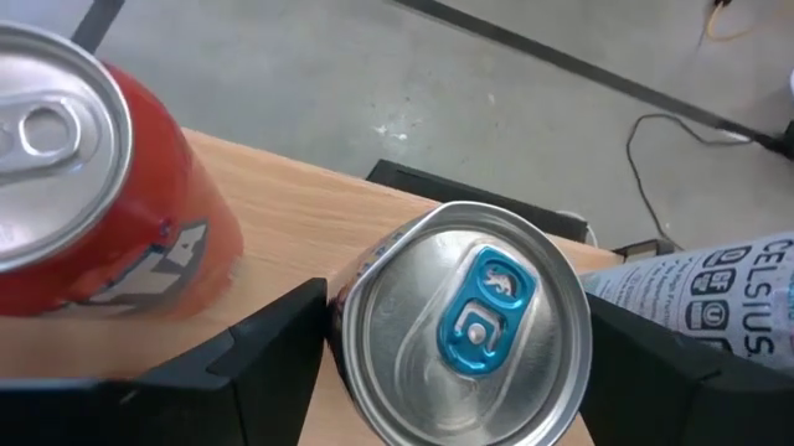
Knock the red can at (86, 186) into the white can at (707, 291): which way does the white can at (707, 291) go on camera, right or left? Right
Suppose the photo fades out column by column, beginning on the right. Is the white can at (707, 291) gone before the middle of the picture? Yes
Would the right arm have the shorter reach to the red can at (86, 186), if arms stood at the photo's left and right edges? No
